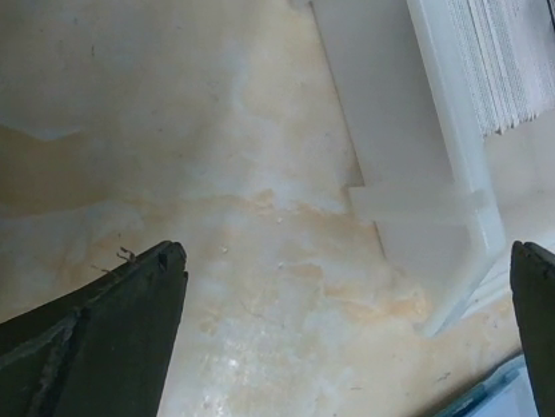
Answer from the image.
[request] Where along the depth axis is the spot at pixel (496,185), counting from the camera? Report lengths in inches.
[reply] Approx. 10.8 inches
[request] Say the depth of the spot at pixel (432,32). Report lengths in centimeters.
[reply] Approx. 16.5 centimeters
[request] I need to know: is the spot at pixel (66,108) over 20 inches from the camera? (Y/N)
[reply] N
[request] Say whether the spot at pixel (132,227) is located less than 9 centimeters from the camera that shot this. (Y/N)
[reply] N
